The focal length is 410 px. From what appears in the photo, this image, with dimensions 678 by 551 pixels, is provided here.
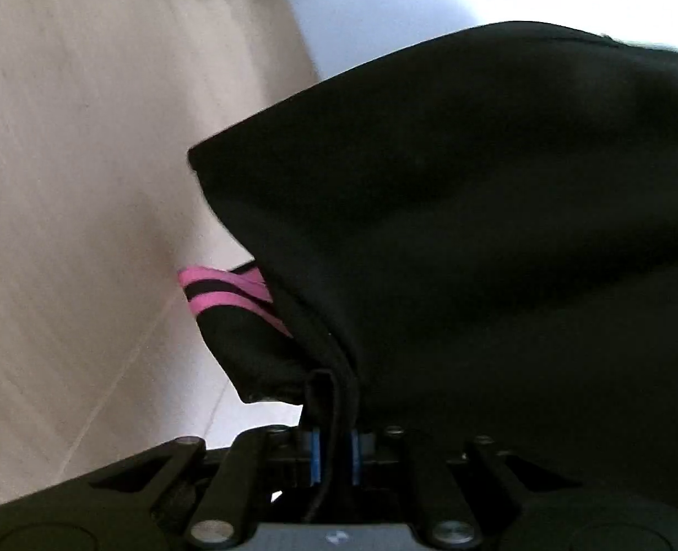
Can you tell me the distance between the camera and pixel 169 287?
23.8cm

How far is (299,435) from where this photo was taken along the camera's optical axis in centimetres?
10.5

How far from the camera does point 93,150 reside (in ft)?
0.65

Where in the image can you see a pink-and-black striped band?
(227,293)

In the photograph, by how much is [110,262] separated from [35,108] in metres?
0.10

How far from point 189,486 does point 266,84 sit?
44.6 centimetres

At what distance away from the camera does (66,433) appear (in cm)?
14.3

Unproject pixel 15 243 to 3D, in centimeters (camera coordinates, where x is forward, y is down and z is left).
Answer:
(14.1, -1.7, 14.2)

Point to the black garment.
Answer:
(502, 252)

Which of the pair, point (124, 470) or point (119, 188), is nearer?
point (124, 470)

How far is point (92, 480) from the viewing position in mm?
65

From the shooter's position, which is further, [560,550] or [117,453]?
[117,453]

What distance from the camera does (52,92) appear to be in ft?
0.55

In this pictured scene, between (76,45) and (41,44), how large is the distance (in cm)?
2.9

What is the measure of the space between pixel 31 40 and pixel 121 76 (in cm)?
7.5

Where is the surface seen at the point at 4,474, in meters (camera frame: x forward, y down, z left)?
(0.107, 0.074, 0.131)

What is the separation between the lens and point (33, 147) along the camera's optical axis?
15.8cm

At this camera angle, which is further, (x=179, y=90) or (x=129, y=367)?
(x=179, y=90)

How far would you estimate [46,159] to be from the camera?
0.17 meters
